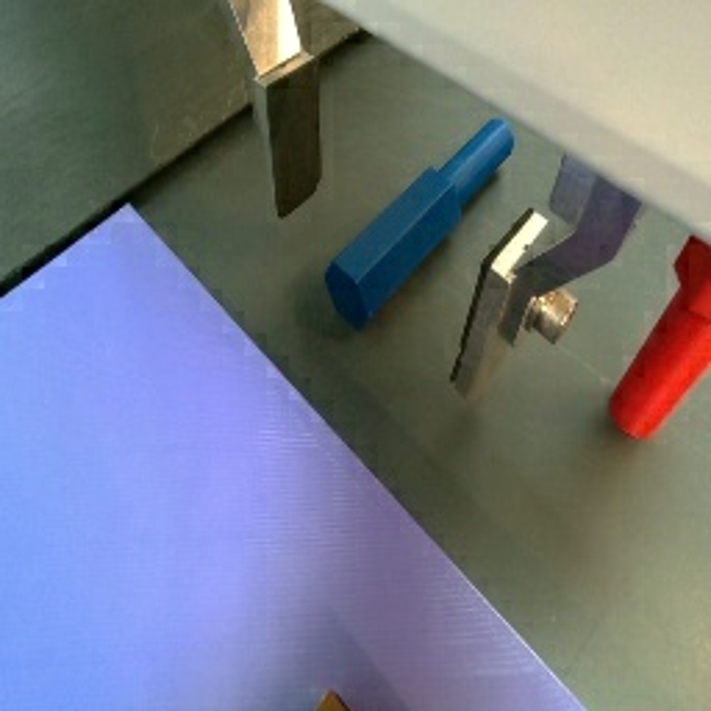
The spot at [662, 473] lies at roughly 133mm from the camera.
The spot at [456, 251] lies at roughly 179mm from the camera.
The spot at [295, 187] lies at roughly 158mm from the camera.
The spot at [634, 656] lies at roughly 111mm from the camera.
The spot at [537, 481] lies at roughly 133mm from the camera.
The spot at [565, 656] lies at roughly 112mm from the camera.
The distance from the camera to the spot at [365, 634] comes out to 66mm.
